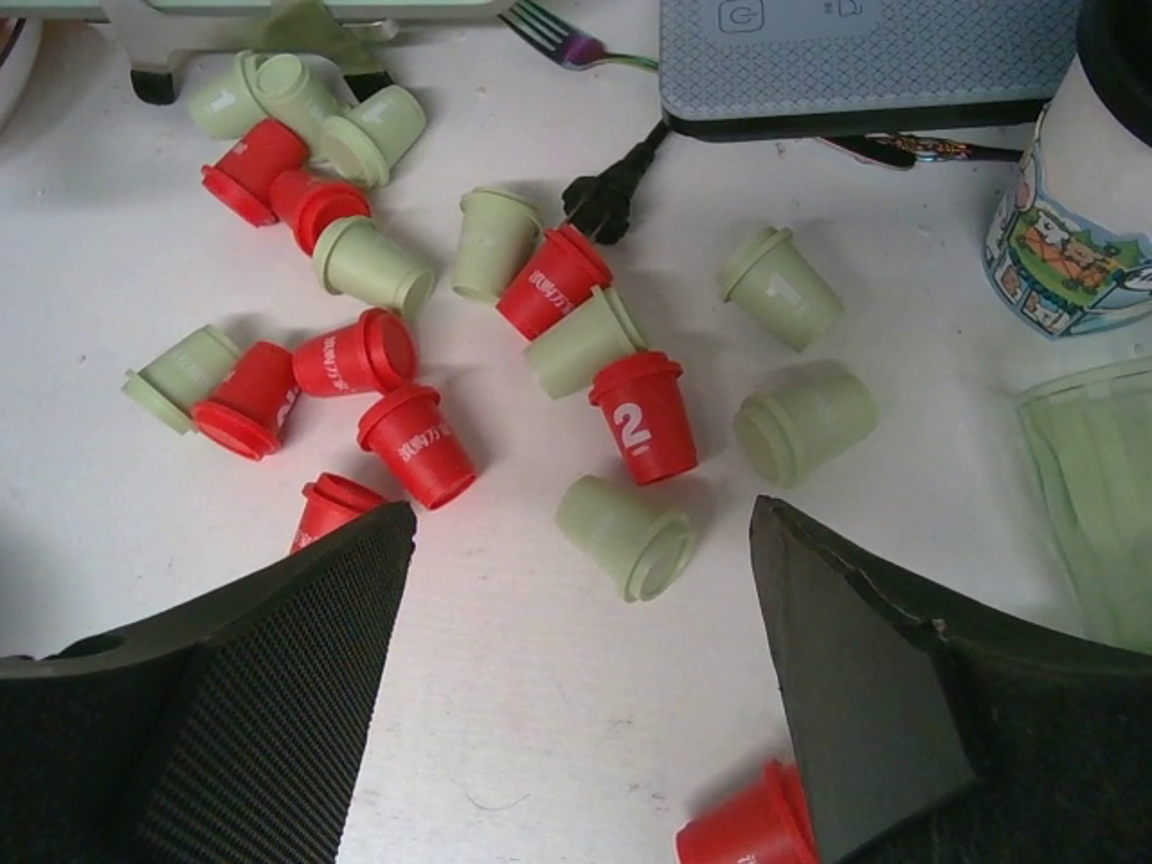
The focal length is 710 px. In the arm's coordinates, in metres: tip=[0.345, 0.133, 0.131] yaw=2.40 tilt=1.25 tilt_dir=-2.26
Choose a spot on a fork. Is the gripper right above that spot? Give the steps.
Fork: pixel (573, 49)
Where the gripper would land: (615, 591)
Offset right in the image ~ -0.016 m
Offset up in the image ~ 0.257 m
Image right, in the arm's axes = (cos(yaw), sin(yaw)) = (cos(2.40), sin(2.40)) = (-0.737, 0.675)
Image up, in the arm's axes = (-sin(yaw), cos(yaw)) = (-0.675, -0.737)
Move = offset right * image right + offset up * image up = -0.016 * (-0.737, 0.675) + 0.257 * (-0.675, -0.737) = (-0.162, -0.200) m
Goal = tip + move = (0.345, 0.133) + (-0.162, -0.200) = (0.183, -0.067) m
Length of the move = sqrt((-0.162)**2 + (-0.200)**2) = 0.257 m
Lined up (within 0.02 m)? 0.257 >= 0.02, so no
